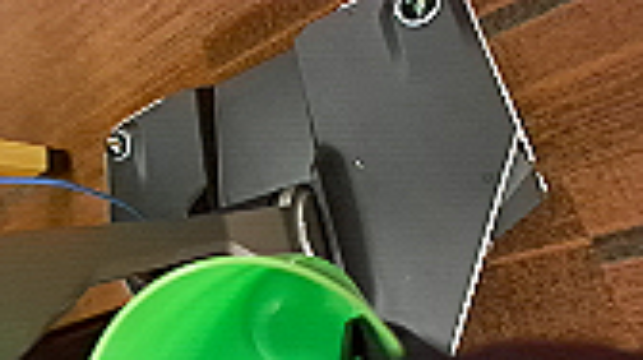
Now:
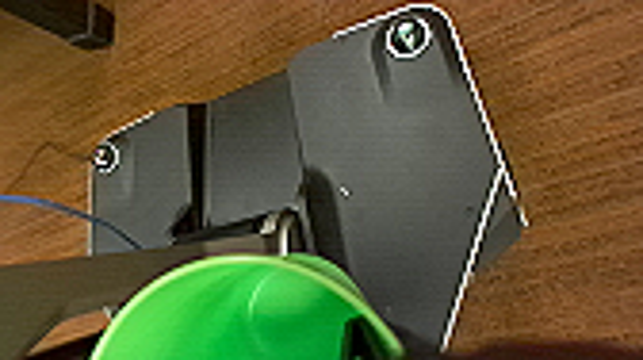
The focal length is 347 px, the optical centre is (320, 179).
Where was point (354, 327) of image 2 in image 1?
on the gripper
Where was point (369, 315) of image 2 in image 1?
on the gripper
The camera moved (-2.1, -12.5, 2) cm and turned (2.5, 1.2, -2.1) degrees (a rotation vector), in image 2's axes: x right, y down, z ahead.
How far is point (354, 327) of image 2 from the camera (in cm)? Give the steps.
Same point in image 1: it moves with the camera, so can't triangulate
Estimated depth ≈ 12.1 cm
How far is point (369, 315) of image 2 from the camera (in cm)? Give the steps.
Same point in image 1: it moves with the camera, so can't triangulate
Estimated depth ≈ 12.3 cm
